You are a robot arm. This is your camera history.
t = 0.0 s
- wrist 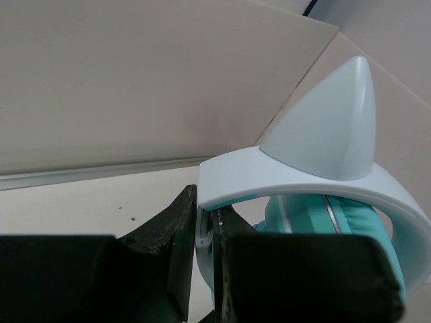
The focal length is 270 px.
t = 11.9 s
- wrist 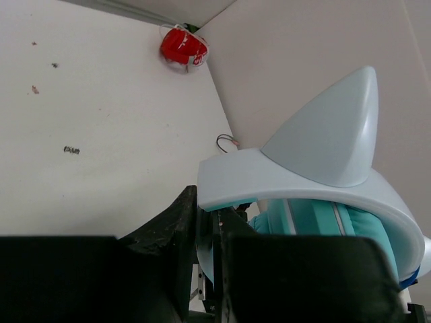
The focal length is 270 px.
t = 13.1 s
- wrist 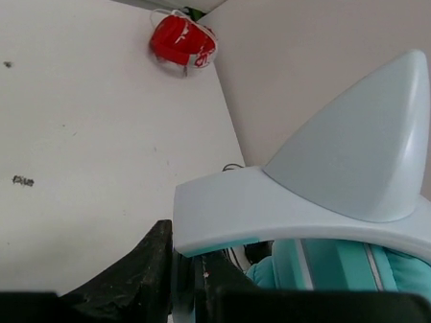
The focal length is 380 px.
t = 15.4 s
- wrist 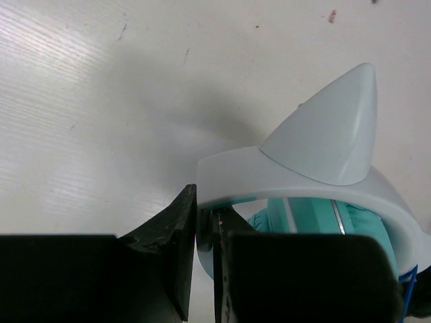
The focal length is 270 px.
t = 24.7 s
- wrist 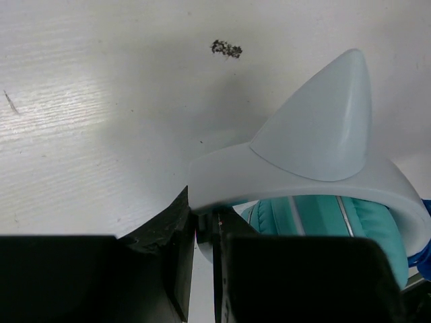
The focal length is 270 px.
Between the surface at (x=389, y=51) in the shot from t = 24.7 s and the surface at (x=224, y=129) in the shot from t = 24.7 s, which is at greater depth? the surface at (x=389, y=51) in the shot from t = 24.7 s
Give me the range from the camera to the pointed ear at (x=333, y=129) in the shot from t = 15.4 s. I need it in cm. 9.8 cm
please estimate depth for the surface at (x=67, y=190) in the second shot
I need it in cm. 46.0 cm
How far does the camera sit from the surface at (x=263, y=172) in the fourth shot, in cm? 10.8 cm
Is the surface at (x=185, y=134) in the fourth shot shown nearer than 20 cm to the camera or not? nope
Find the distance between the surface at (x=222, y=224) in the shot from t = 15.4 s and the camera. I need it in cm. 9.2 cm
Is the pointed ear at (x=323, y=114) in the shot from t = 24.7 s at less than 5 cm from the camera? nope
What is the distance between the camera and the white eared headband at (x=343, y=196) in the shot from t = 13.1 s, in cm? 10.7 cm
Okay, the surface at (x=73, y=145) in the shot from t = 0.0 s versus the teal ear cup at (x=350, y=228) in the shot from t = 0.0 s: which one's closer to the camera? the teal ear cup at (x=350, y=228) in the shot from t = 0.0 s
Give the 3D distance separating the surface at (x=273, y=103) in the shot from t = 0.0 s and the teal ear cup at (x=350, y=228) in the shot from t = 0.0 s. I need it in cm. 84.3 cm
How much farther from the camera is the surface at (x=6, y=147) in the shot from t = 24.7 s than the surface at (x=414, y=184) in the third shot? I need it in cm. 8.8 cm
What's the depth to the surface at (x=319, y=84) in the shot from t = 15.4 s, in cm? 34.8 cm
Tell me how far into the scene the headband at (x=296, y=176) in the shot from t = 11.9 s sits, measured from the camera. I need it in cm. 10.8 cm
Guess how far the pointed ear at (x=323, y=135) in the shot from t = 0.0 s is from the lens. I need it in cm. 10.2 cm
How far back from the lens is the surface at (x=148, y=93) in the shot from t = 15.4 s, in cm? 27.4 cm
